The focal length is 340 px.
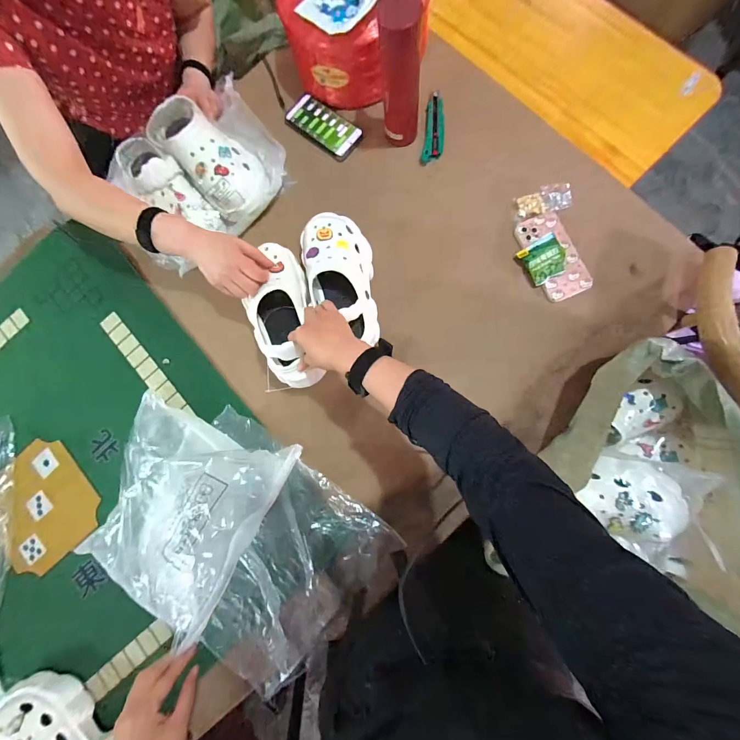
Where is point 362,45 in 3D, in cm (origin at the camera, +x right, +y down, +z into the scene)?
(-1.3, -56.4, 58.4)

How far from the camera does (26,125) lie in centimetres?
48.3

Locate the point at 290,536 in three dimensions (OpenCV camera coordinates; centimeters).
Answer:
(-13.9, 28.9, 58.2)

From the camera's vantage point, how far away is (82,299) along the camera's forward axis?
2.182 feet

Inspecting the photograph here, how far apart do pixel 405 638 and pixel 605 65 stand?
109.1 cm

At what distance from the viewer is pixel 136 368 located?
2.085 ft

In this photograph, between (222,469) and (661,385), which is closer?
(222,469)

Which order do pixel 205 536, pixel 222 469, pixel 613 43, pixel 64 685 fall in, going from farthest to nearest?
pixel 613 43
pixel 64 685
pixel 222 469
pixel 205 536

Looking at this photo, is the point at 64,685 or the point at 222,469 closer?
the point at 222,469

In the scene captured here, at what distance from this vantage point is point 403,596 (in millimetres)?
565

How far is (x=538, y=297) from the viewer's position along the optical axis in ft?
1.962

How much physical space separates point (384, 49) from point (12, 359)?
34.72 inches

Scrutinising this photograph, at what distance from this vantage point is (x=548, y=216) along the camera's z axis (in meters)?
0.609

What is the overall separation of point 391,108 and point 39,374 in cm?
83.6

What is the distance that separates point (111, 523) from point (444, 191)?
0.837 m

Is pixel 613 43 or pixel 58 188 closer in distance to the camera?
pixel 58 188

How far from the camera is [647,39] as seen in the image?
60.4cm

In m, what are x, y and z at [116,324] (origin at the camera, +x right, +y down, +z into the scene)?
(-0.493, -0.089, 0.651)

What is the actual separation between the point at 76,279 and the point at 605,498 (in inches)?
40.96

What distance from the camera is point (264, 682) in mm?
541

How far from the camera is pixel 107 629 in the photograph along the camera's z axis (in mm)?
630

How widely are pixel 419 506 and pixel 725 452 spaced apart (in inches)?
18.78

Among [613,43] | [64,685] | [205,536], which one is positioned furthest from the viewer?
[613,43]
